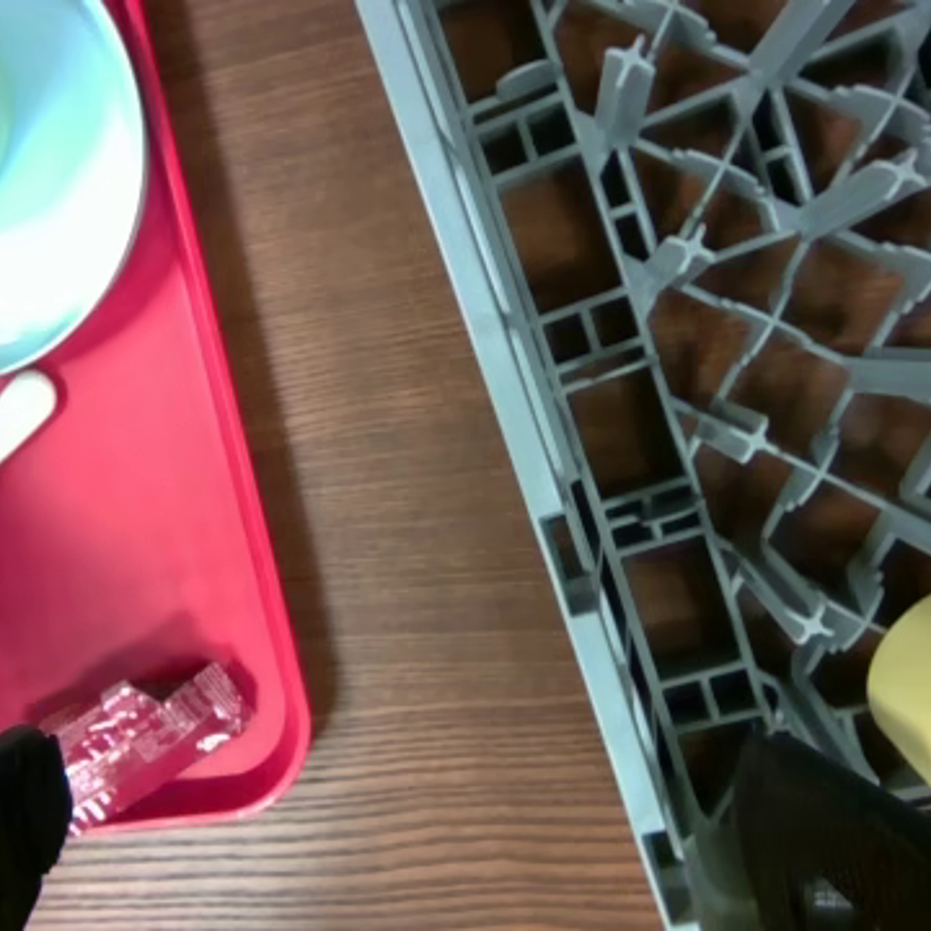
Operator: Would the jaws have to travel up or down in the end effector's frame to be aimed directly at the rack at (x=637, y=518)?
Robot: down
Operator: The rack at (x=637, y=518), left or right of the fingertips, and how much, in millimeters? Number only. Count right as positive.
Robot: +85
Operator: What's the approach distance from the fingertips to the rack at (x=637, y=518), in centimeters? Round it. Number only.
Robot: 20
